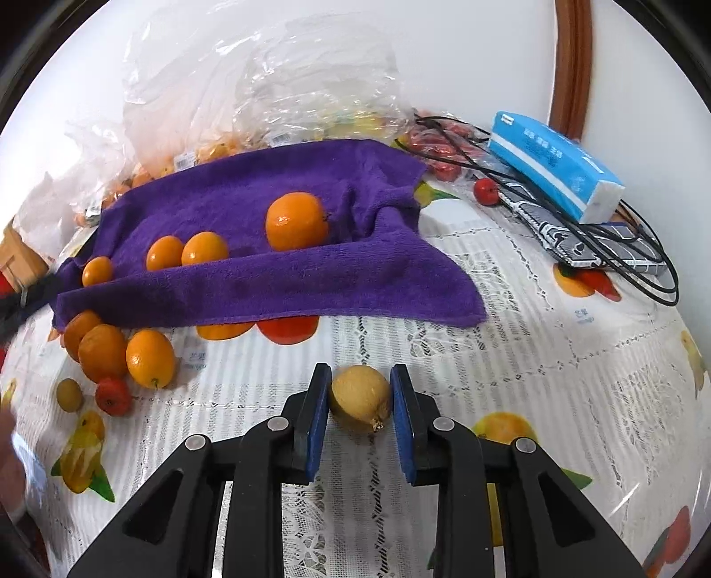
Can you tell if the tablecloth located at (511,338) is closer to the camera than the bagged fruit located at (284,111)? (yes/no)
Yes.

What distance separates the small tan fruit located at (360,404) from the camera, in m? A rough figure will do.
About 0.10 m.

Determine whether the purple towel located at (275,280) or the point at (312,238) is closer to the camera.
The purple towel located at (275,280).

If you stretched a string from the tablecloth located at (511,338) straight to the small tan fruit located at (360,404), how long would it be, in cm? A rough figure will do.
About 10 cm.

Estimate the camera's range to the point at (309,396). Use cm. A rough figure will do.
About 9 cm.

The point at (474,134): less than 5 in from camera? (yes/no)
No.

